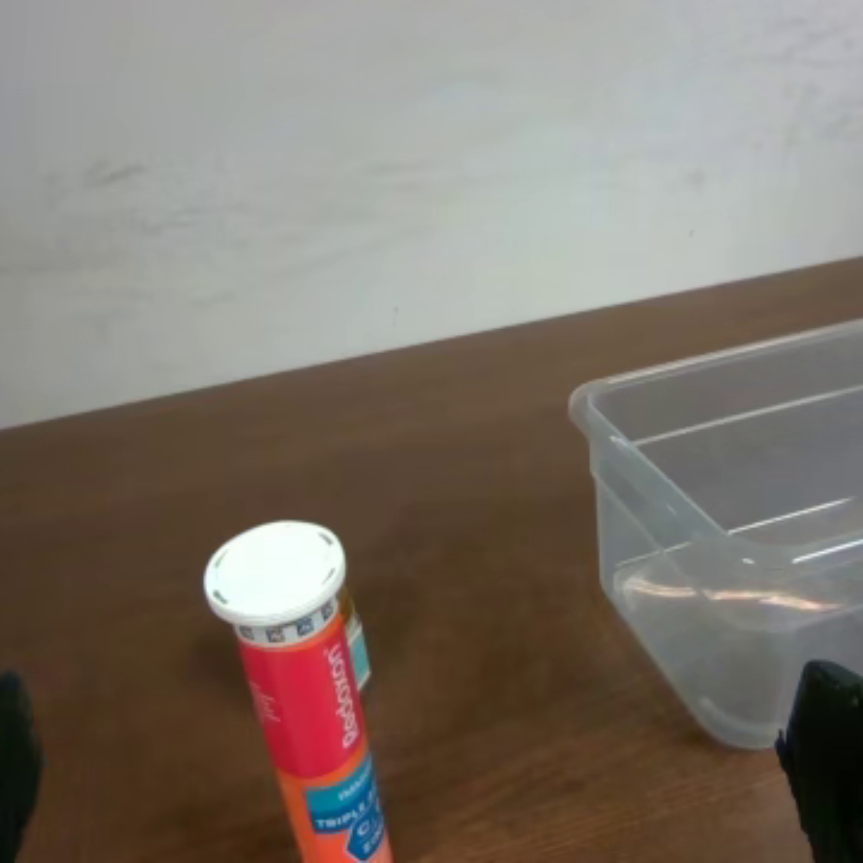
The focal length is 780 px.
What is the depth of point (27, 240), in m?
0.544
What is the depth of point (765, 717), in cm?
27.3
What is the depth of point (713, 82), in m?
0.615
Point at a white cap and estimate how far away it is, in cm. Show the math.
Location: (276, 571)
Endpoints: (207, 597), (341, 552)
Size in the image = √((341 - 207)² + (597 - 552)²) = 141 px
True size ≈ 3.2 cm
Distance from the camera = focal length × true size / size in the image = 780 × 3.2 / 141 = 17.7 cm
